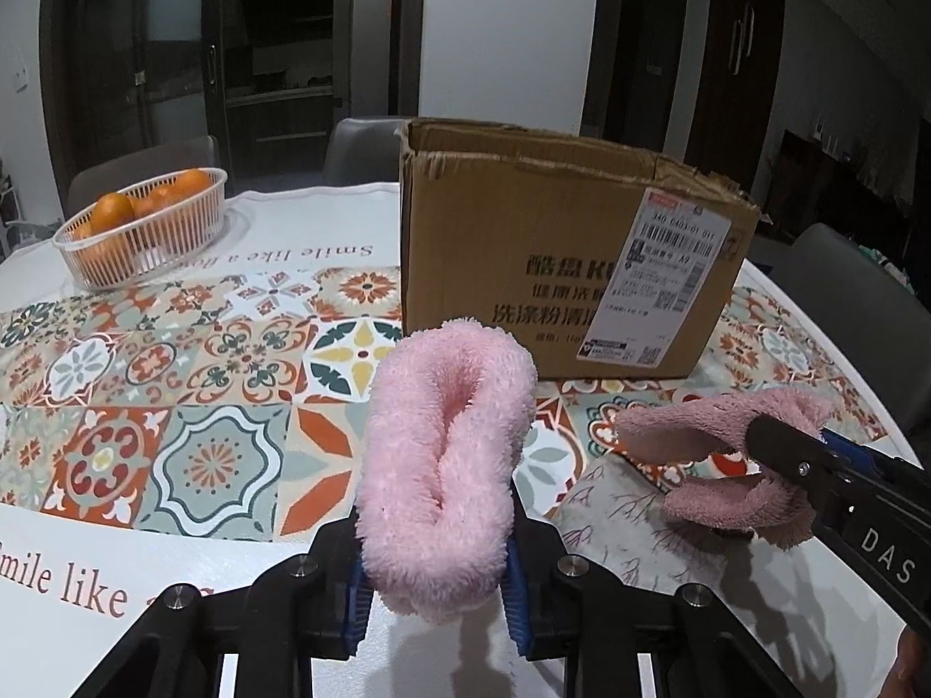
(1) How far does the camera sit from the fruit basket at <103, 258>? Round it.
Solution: The fruit basket at <103, 258> sits about 0.34 m away.
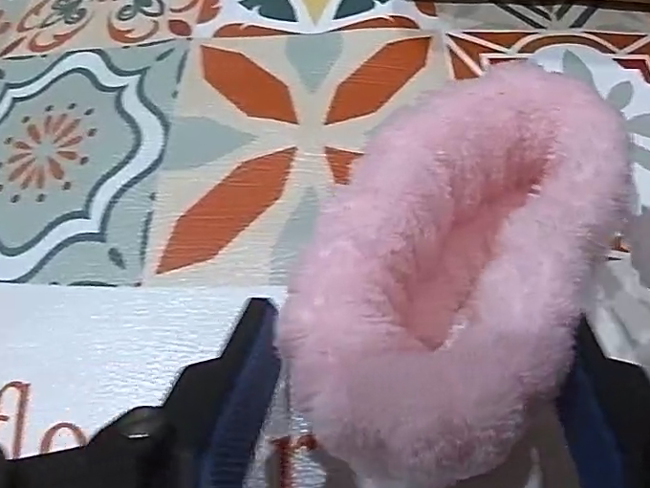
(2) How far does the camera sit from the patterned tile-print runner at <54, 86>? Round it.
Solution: The patterned tile-print runner at <54, 86> sits about 0.18 m away.
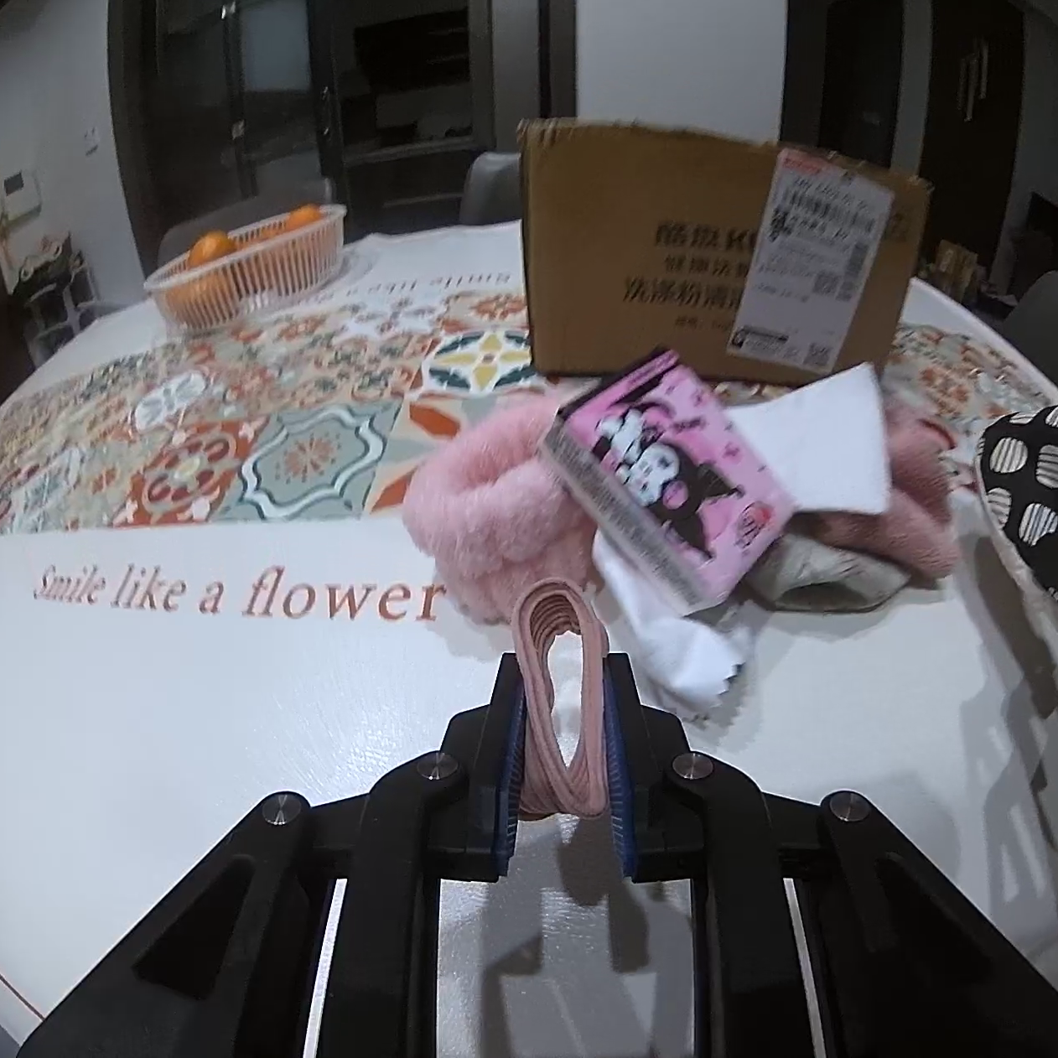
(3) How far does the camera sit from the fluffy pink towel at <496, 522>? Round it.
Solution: The fluffy pink towel at <496, 522> sits about 0.15 m away.
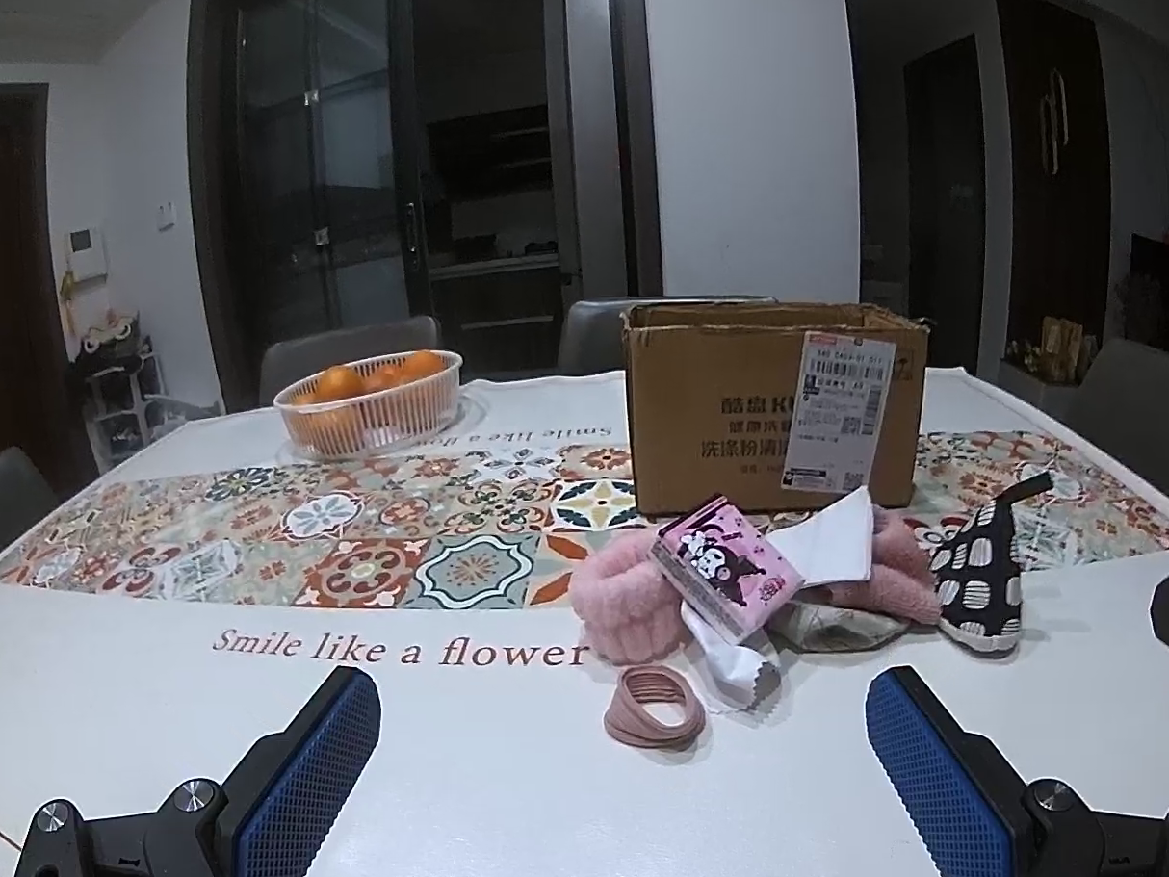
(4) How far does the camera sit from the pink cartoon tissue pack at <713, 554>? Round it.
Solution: The pink cartoon tissue pack at <713, 554> sits about 0.30 m away.
